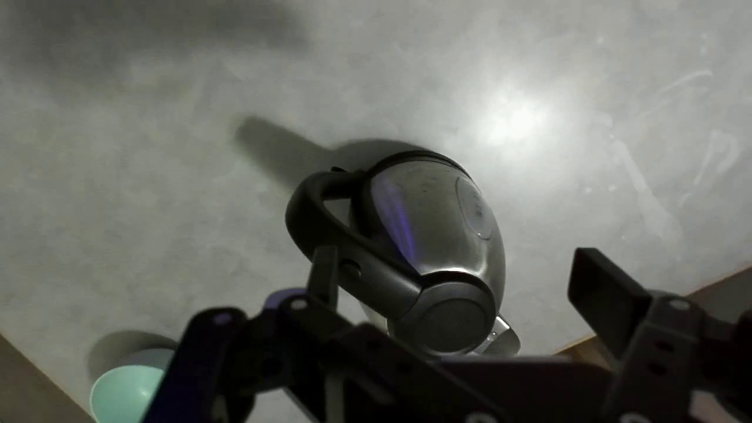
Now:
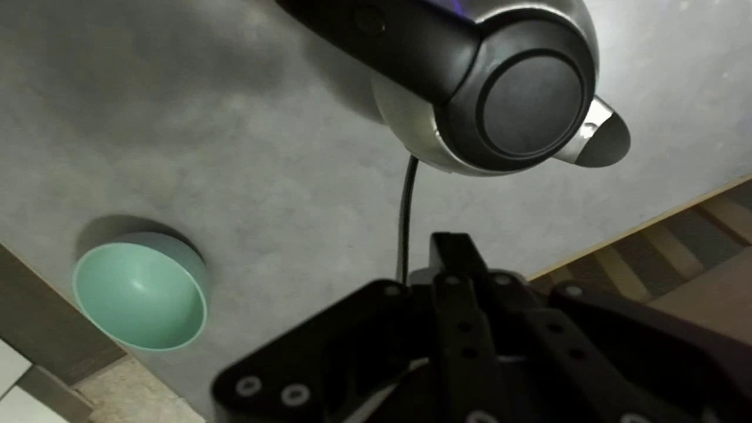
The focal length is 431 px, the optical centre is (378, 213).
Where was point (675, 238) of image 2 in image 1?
[597, 354]
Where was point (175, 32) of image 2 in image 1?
[193, 195]
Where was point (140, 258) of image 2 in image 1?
[146, 369]
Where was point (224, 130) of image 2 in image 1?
[227, 267]
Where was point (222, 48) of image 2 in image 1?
[230, 208]
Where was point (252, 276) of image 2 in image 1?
hidden
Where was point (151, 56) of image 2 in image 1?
[172, 211]
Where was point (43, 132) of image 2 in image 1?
[73, 265]
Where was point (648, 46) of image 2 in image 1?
[562, 217]
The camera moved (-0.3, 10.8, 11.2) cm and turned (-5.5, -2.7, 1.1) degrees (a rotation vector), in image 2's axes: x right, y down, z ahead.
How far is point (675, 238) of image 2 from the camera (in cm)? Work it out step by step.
In image 1: (597, 354)
Lens distortion: small
With the camera's turn undone = (597, 354) rotated by (5.5, 2.7, -1.1) degrees = (619, 308)
Parallax in y = 308 - 238 = 70 px
Pixels from centre = 308 - 213 = 95 px
Depth = (focal length * move down - pixels from centre * move ahead) / parallax = (431 * 10.8 - 95 * 11.2) / 70 = (4654.8 - 1064) / 70 = 3590.8 / 70 = 51.3 cm
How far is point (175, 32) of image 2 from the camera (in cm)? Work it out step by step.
In image 1: (193, 195)
Lens distortion: small
With the camera's turn undone = (193, 195) rotated by (5.5, 2.7, -1.1) degrees = (215, 157)
Parallax in y = 157 - 32 = 125 px
Pixels from centre = 157 - 213 = -56 px
Depth = (focal length * move down - pixels from centre * move ahead) / parallax = (431 * 10.8 - (-56) * 11.2) / 125 = (4654.8 - (-627.2)) / 125 = 5282 / 125 = 42.3 cm
